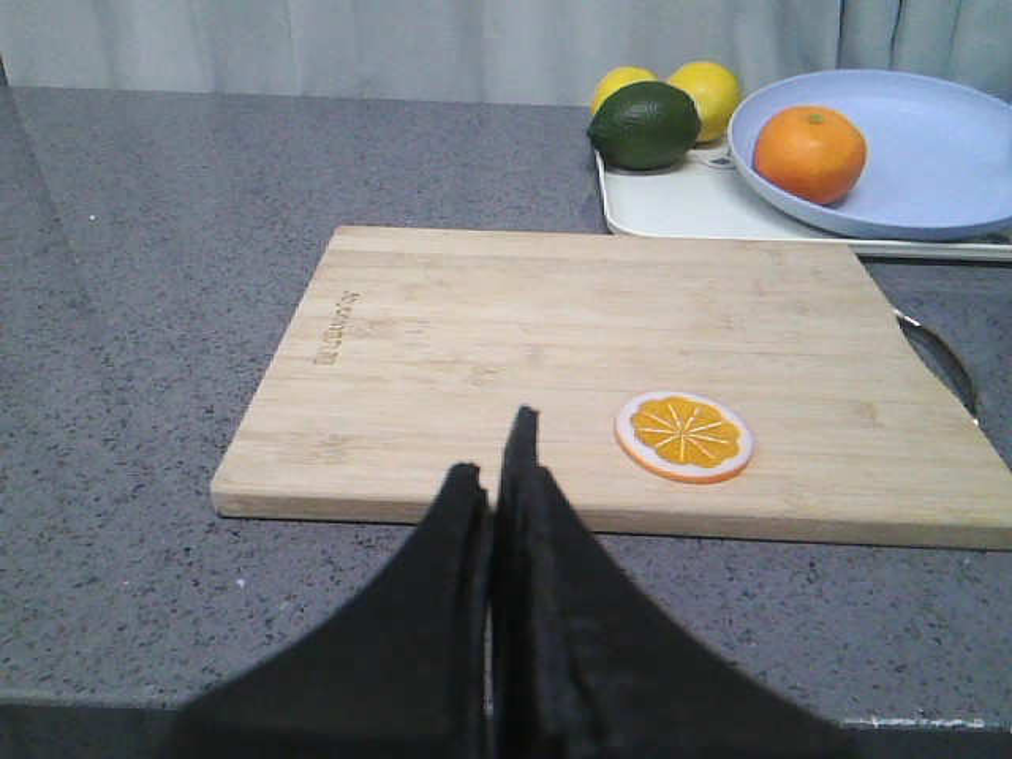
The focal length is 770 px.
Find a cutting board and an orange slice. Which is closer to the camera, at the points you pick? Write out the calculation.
Cutting board: at (422, 332), depth ≈ 40.6 cm
Orange slice: at (687, 438), depth ≈ 33.5 cm
Comparison: 33.5 < 40.6
Closer to the camera: orange slice
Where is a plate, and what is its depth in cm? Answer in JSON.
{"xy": [936, 177], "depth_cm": 61.1}
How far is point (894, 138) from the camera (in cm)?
64.4
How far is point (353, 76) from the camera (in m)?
0.780
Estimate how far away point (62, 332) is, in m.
0.429
